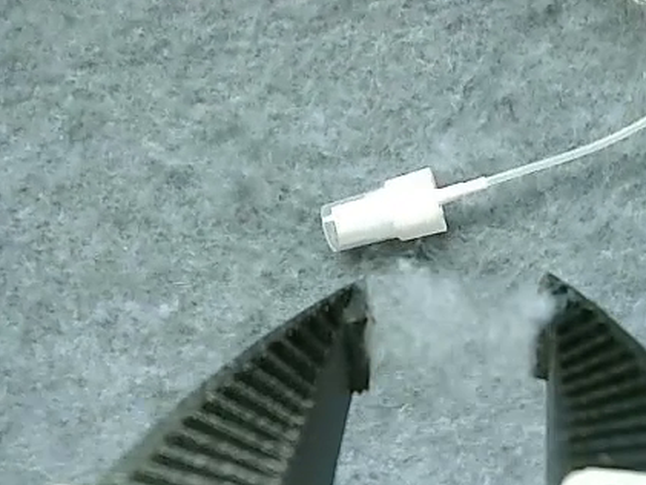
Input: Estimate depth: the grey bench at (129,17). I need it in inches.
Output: 10.9 inches
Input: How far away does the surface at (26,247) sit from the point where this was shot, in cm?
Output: 27.7 centimeters
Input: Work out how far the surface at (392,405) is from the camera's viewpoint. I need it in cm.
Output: 25.2 centimeters
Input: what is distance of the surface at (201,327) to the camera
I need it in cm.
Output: 26.5 centimeters
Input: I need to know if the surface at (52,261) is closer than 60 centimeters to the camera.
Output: Yes
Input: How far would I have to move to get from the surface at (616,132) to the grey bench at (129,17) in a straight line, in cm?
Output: 19.2 centimeters
